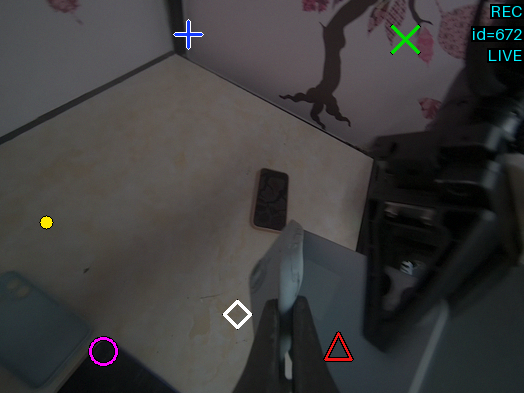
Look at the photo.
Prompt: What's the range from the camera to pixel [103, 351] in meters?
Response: 0.316 m

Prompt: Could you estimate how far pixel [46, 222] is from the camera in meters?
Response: 0.397 m

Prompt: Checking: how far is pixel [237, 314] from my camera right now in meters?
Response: 0.368 m

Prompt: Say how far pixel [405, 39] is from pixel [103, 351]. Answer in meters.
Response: 0.778 m

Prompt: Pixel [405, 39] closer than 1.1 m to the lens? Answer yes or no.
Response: Yes

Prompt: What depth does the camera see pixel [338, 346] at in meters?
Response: 0.119 m

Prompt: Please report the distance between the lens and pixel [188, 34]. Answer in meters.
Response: 0.734 m

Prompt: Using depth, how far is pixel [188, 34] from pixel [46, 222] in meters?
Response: 0.648 m

